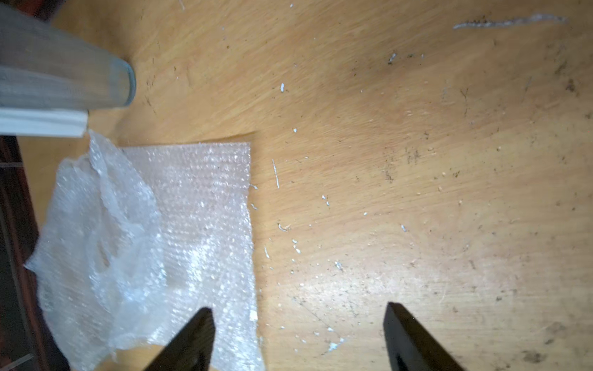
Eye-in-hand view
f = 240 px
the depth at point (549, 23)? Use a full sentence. Looking through the camera, point (549, 23) is about 16.3 cm away.
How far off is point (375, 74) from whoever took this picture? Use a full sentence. The range from the camera to point (375, 74) is 21.4 cm.
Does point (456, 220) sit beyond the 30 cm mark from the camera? No
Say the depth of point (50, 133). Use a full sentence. The scene depth at point (50, 133) is 41.2 cm.
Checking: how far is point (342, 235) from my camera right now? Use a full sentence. The estimated depth of point (342, 235) from the camera is 24.3 cm.
